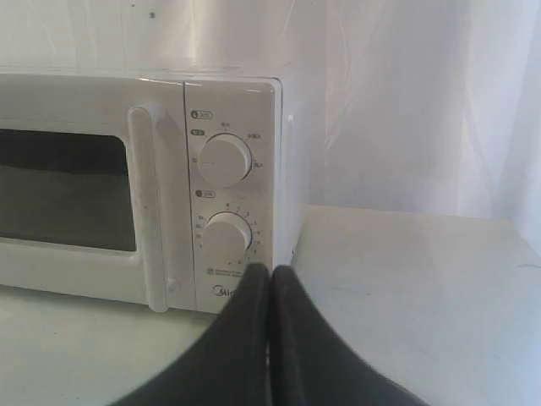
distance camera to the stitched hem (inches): no stitched hem in view
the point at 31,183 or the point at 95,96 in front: point at 95,96
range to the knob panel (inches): 15.4
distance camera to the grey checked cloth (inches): not in the image
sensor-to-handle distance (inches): 15.0
